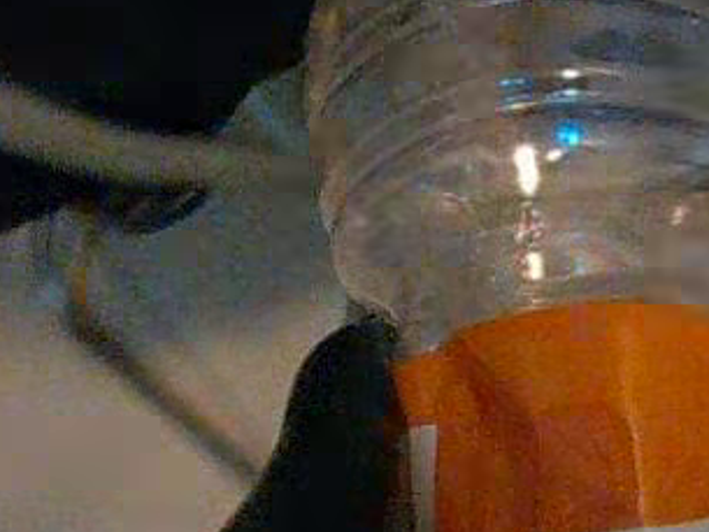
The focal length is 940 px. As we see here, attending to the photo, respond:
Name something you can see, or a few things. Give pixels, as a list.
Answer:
- clear plastic bottle (554, 212)

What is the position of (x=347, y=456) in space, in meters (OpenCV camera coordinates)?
(0.000, 0.015, 0.074)

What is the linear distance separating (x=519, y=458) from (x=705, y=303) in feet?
0.077

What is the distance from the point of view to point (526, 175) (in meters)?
0.085

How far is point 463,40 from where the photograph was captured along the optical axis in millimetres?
91

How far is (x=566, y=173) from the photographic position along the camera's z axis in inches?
3.33

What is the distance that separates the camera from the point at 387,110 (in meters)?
0.096

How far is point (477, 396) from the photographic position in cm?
7.9

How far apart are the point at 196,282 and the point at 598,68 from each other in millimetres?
760

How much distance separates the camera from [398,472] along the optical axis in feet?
0.252

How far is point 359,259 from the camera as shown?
98 mm

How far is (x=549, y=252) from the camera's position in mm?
83

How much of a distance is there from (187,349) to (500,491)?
749 mm

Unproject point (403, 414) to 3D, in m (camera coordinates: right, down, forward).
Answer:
(0.004, 0.013, 0.084)

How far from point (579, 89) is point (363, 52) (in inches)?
1.01
